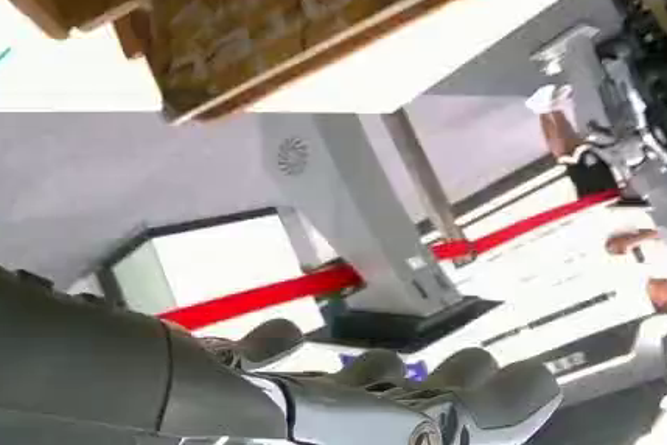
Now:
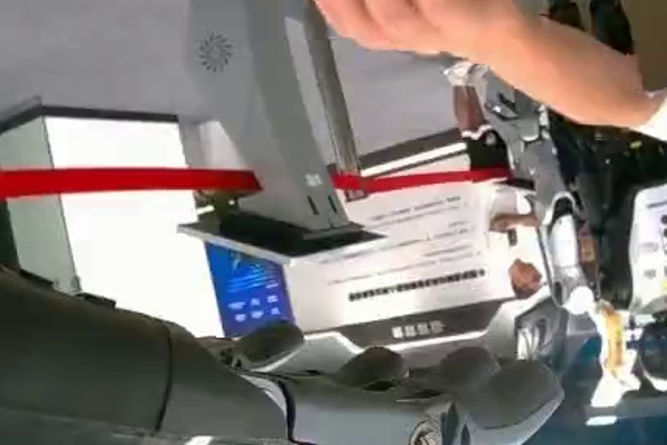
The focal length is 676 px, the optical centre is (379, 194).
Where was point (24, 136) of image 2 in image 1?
[137, 261]
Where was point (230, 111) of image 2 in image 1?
[319, 213]
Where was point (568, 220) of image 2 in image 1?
out of view
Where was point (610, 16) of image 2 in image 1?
out of view
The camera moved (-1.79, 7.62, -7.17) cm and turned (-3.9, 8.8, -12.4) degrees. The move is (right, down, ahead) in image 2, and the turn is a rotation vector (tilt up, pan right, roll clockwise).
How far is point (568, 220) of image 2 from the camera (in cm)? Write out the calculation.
In image 1: out of view, so can't triangulate
Depth ≈ 212.7 cm
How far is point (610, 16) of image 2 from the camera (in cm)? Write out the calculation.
In image 1: out of view, so can't triangulate
Depth ≈ 225.7 cm
